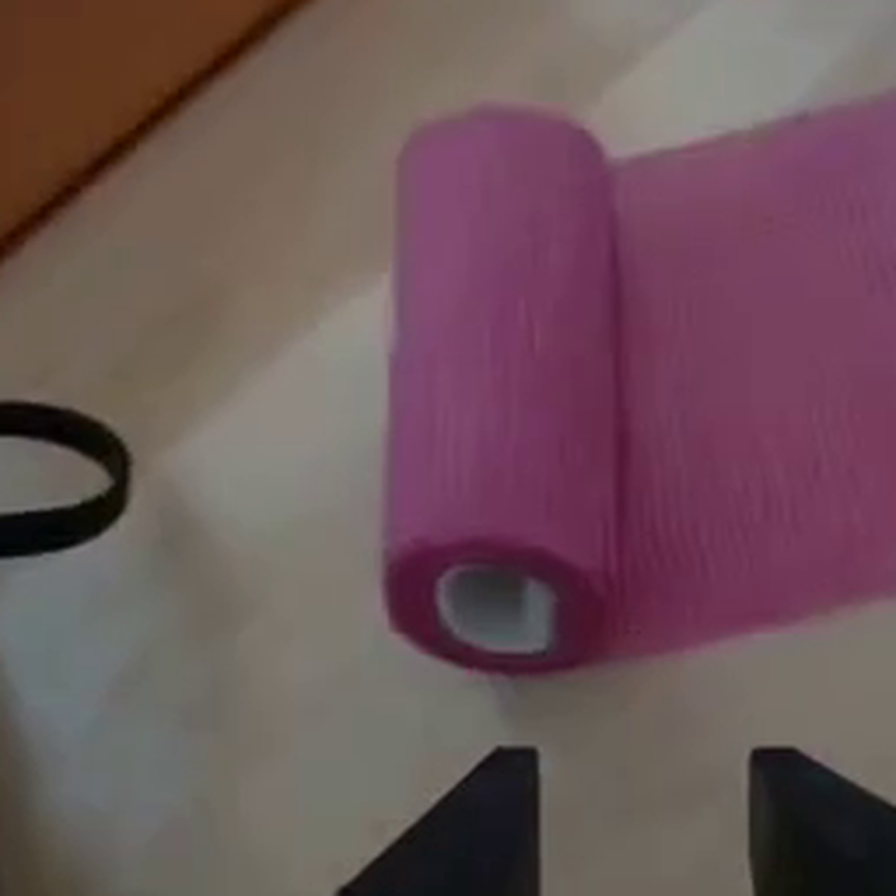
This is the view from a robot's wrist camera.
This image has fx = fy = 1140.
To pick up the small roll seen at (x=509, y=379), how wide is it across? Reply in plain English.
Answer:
A grasp on the small roll seen at (x=509, y=379) requires a jaw opening of about 3.6 centimeters.
